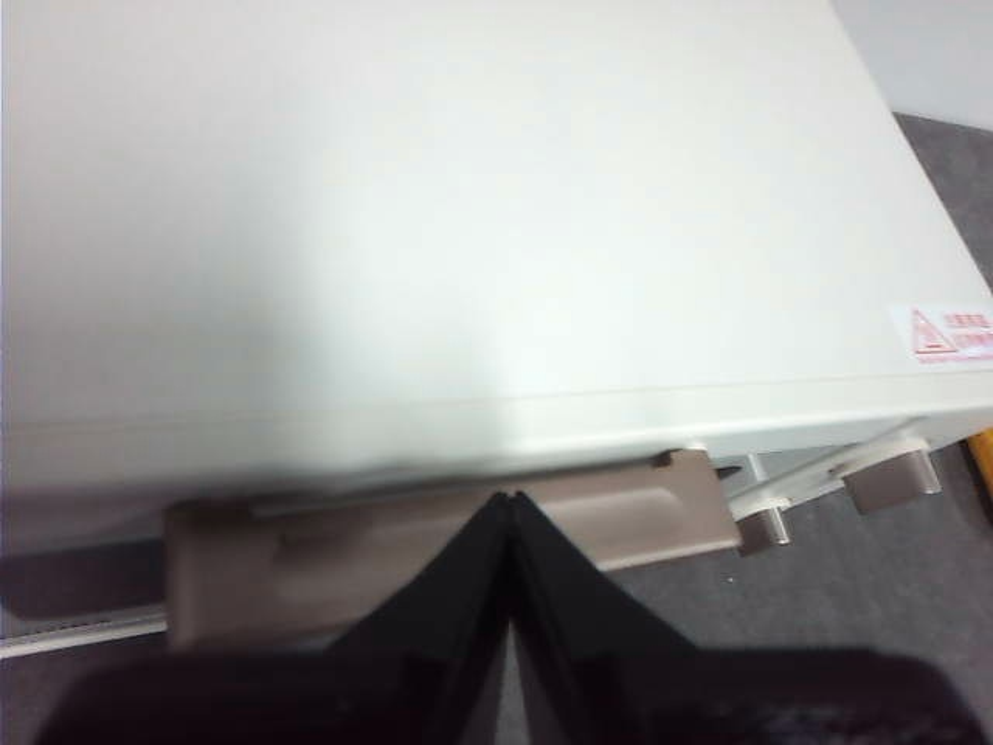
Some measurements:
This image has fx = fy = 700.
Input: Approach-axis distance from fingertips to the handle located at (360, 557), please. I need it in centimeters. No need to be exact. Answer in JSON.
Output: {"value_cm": 2}
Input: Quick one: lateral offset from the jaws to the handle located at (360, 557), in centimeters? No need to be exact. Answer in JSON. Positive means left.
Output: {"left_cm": 3}
